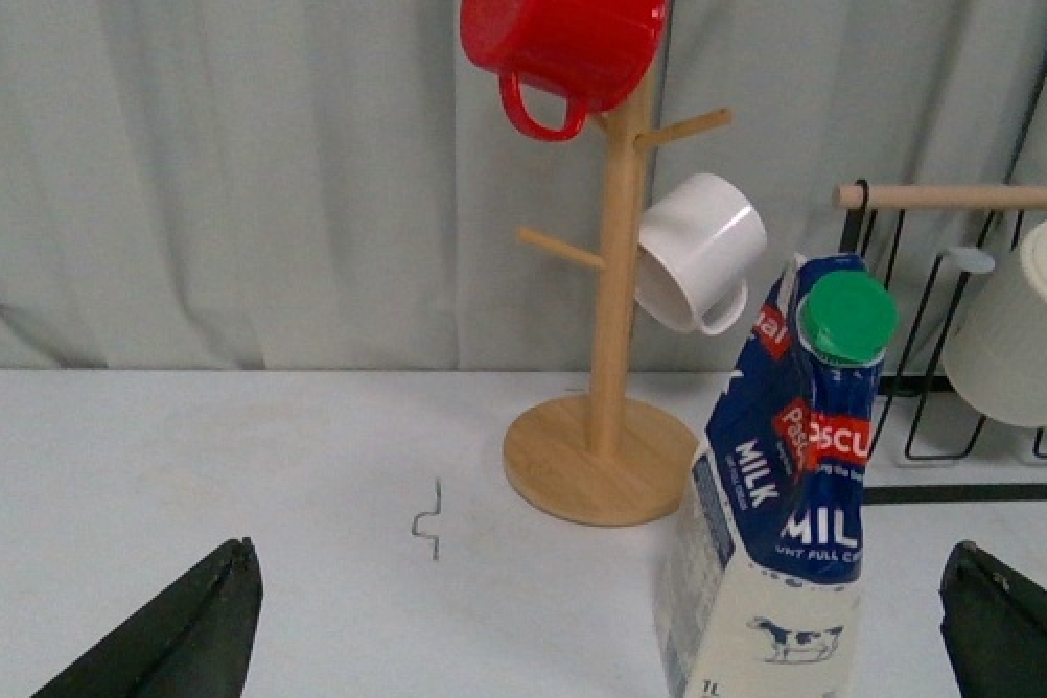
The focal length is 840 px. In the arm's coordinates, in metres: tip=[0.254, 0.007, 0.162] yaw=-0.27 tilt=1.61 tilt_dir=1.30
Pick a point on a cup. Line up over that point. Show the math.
Cup: pixel (703, 235)
Going straight down, the gripper lands: below the image
Error right in the image ≈ 0.098 m
Error up in the image ≈ 0.351 m
Image right, in the arm's axes = (cos(yaw), sin(yaw)) = (cos(-0.27), sin(-0.27)) = (0.964, -0.267)
Image up, in the arm's axes = (-sin(yaw), cos(yaw)) = (0.267, 0.964)
Move = error right * image right + error up * image up = 0.098 * (0.964, -0.267) + 0.351 * (0.267, 0.964) = (0.188, 0.312) m
Target = tip + move = (0.254, 0.007) + (0.188, 0.312) = (0.442, 0.319) m
Distance to move = sqrt(0.188^2 + 0.312^2) = 0.364 m
Lined up to begin with (within 0.02 m)? 0.364 >= 0.02, so no
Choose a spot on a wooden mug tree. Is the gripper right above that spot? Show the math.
Wooden mug tree: pixel (600, 458)
Going straight down, the gripper lands: below the image
Error right in the image ≈ 0.054 m
Error up in the image ≈ 0.347 m
Image right, in the arm's axes = (cos(yaw), sin(yaw)) = (cos(-0.27), sin(-0.27)) = (0.964, -0.267)
Image up, in the arm's axes = (-sin(yaw), cos(yaw)) = (0.267, 0.964)
Move = error right * image right + error up * image up = 0.054 * (0.964, -0.267) + 0.347 * (0.267, 0.964) = (0.145, 0.320) m
Target = tip + move = (0.254, 0.007) + (0.145, 0.320) = (0.399, 0.327) m
Distance to move = sqrt(0.145^2 + 0.320^2) = 0.351 m
Lined up (within 0.02 m)? 0.351 >= 0.02, so no
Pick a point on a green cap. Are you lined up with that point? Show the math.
Green cap: pixel (851, 318)
Going straight down, the gripper lands: below the image
Error right in the image ≈ 0.102 m
Error up in the image ≈ 0.164 m
Image right, in the arm's axes = (cos(yaw), sin(yaw)) = (cos(-0.27), sin(-0.27)) = (0.964, -0.267)
Image up, in the arm's axes = (-sin(yaw), cos(yaw)) = (0.267, 0.964)
Move = error right * image right + error up * image up = 0.102 * (0.964, -0.267) + 0.164 * (0.267, 0.964) = (0.142, 0.131) m
Target = tip + move = (0.254, 0.007) + (0.142, 0.131) = (0.396, 0.138) m
Distance to move = sqrt(0.142^2 + 0.131^2) = 0.193 m
Lined up (within 0.02 m)? 0.193 >= 0.02, so no
